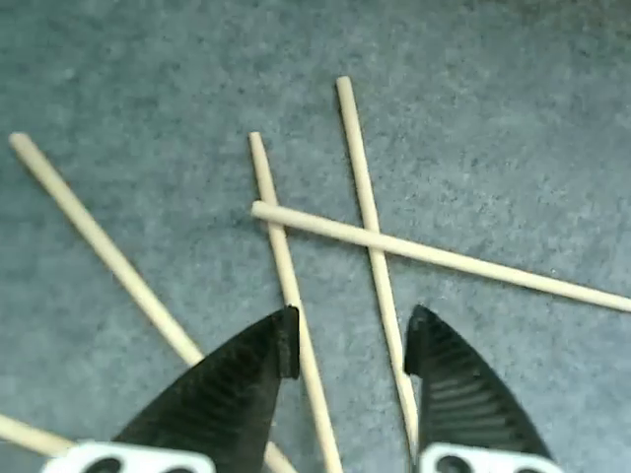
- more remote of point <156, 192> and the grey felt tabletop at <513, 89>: The grey felt tabletop at <513, 89>.
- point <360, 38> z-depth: 18.4 cm.
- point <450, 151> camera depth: 19.0 cm.
